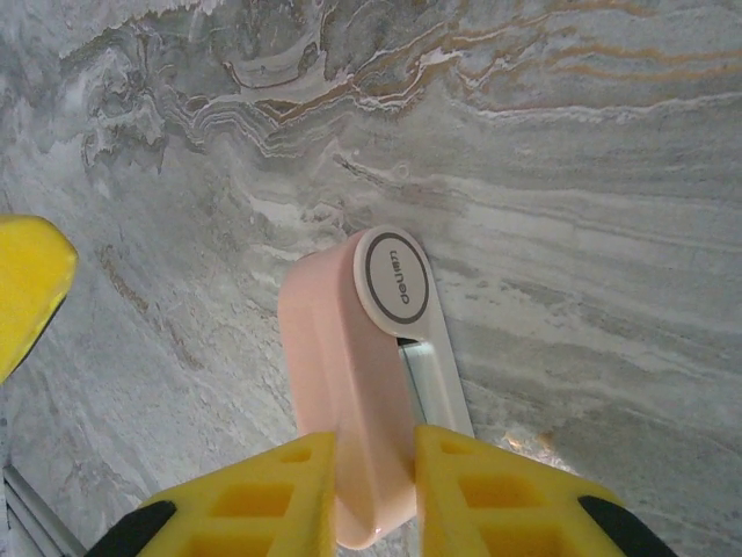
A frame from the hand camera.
Tell me the gap between the fingertips and the stapler at x=354, y=383. Reply in plain English.
Answer:
The gap is 1.6 cm.
